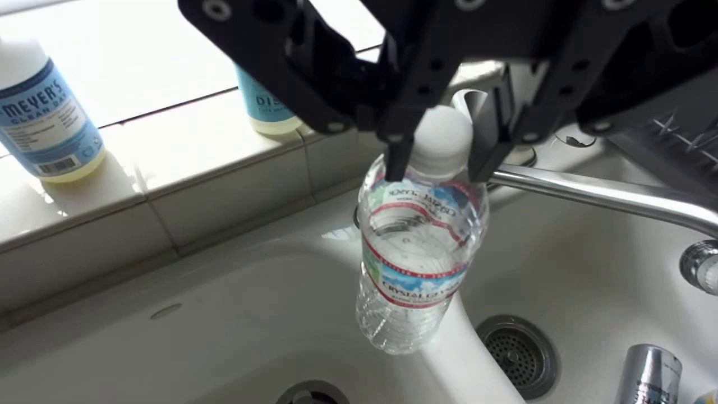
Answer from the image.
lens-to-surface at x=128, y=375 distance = 38.3 cm
